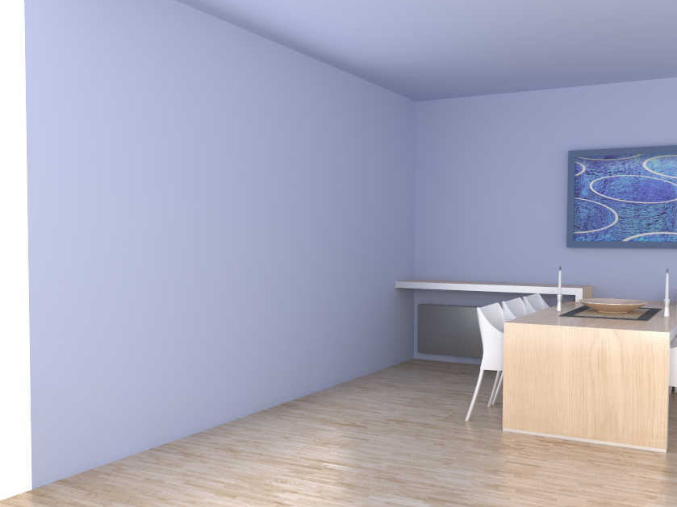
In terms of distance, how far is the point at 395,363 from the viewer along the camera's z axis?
281 inches

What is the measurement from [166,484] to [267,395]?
168 centimetres

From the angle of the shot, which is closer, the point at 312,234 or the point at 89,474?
the point at 89,474

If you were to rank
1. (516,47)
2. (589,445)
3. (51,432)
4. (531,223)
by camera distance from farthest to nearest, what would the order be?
(531,223) > (516,47) > (589,445) > (51,432)

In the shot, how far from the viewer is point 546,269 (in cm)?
680

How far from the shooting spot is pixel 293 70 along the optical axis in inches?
217

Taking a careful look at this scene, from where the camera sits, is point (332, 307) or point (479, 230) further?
point (479, 230)

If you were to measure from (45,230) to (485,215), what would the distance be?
454 cm

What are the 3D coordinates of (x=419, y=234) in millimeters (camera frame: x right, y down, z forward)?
(847, -194, 7477)

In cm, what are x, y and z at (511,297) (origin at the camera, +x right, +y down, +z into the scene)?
(170, 43, 698)

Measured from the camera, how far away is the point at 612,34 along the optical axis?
4.96 meters

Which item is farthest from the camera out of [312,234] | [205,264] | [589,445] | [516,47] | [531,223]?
[531,223]

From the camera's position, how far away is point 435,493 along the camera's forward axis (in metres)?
3.48

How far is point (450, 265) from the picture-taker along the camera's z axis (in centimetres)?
730

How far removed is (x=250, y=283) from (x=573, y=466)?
2466 mm

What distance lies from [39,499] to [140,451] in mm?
805

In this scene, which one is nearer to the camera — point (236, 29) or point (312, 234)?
point (236, 29)

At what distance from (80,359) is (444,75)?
3964 millimetres

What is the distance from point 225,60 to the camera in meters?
4.84

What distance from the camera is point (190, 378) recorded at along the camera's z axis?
4571 mm

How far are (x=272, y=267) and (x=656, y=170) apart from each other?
139 inches

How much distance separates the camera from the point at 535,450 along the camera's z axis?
13.7ft

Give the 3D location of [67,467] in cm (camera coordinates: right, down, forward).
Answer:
(-142, 112, 377)
